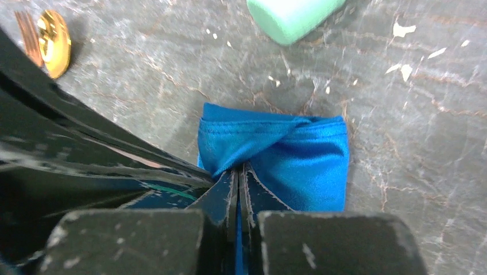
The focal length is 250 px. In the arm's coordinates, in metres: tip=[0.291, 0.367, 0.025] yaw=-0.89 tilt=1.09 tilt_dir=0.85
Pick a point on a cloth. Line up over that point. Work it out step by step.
Cloth: pixel (293, 147)
Where the gripper would land: (245, 167)
Error right in the image ≈ 0.032 m
Error up in the image ≈ 0.010 m
Image right, in the arm's axes = (cos(yaw), sin(yaw)) = (cos(-0.89), sin(-0.89)) = (0.629, -0.777)
Image up, in the arm's axes = (-sin(yaw), cos(yaw)) = (0.777, 0.629)
Move = error right × image right + error up × image up = 0.032 × (0.629, -0.777) + 0.010 × (0.777, 0.629) = (0.028, -0.019) m
Goal = tip + move = (0.291, 0.367) + (0.028, -0.019) = (0.319, 0.348) m
Length of the move = √(0.028² + (-0.019)²) = 0.034 m
Already lined up (within 0.02 m)? 0.034 ≥ 0.02, so no
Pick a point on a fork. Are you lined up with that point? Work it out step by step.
Fork: pixel (24, 19)
Where the gripper would land: (245, 167)
Error right in the image ≈ -0.224 m
Error up in the image ≈ 0.148 m
Image right, in the arm's axes = (cos(yaw), sin(yaw)) = (cos(-0.89), sin(-0.89)) = (0.629, -0.777)
Image up, in the arm's axes = (-sin(yaw), cos(yaw)) = (0.777, 0.629)
Move = error right × image right + error up × image up = -0.224 × (0.629, -0.777) + 0.148 × (0.777, 0.629) = (-0.026, 0.267) m
Goal = tip + move = (0.291, 0.367) + (-0.026, 0.267) = (0.265, 0.634) m
Length of the move = √((-0.026)² + 0.267²) = 0.268 m
Lined up (within 0.02 m)? 0.268 ≥ 0.02, so no
